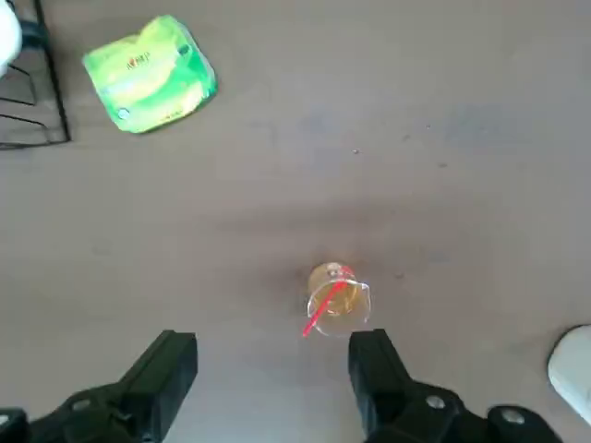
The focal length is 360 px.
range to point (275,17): 47 centimetres
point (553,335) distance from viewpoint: 55 centimetres
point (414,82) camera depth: 48 centimetres
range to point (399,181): 51 centimetres
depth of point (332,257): 53 centimetres
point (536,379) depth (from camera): 56 centimetres
